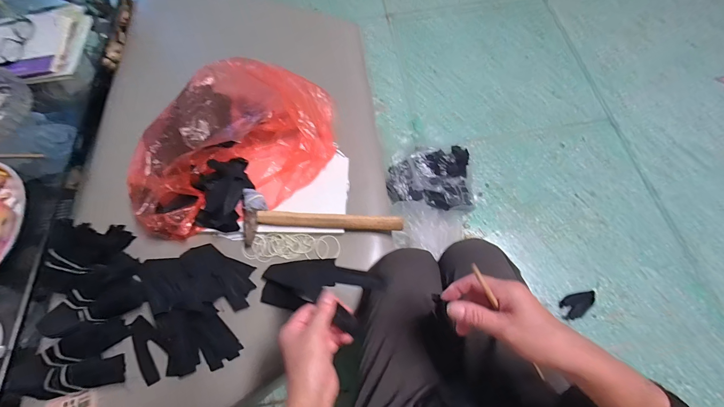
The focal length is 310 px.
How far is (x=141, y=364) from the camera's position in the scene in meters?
0.51

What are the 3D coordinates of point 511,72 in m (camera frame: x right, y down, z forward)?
(0.621, -0.545, 1.277)

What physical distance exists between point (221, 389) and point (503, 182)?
3.198ft

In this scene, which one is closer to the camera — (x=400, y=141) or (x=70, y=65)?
(x=70, y=65)

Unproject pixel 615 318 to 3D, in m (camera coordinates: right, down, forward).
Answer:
(0.717, 0.326, 0.869)

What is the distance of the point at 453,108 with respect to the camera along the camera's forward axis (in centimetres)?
118.6

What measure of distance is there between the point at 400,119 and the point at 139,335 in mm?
981

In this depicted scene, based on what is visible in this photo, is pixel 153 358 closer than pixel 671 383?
Yes

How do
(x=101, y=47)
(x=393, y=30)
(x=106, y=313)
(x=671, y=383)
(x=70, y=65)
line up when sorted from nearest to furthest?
(x=106, y=313)
(x=70, y=65)
(x=671, y=383)
(x=101, y=47)
(x=393, y=30)

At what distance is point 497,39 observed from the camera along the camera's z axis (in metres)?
1.35

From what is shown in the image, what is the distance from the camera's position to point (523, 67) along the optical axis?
129.2 centimetres

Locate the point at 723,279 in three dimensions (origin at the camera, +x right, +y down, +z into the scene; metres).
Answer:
(1.089, 0.228, 0.925)

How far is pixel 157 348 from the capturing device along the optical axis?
0.52m

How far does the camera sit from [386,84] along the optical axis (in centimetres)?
124.1

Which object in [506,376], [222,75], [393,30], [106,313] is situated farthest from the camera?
[393,30]

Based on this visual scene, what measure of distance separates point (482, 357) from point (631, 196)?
1.00m

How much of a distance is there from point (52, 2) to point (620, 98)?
1930 millimetres

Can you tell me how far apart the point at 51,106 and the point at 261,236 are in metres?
0.62

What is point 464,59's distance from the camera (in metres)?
1.29

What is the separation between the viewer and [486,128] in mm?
1142

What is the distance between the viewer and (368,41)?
132.9 cm

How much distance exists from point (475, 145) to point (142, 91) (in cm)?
111.4

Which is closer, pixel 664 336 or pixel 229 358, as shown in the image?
pixel 229 358
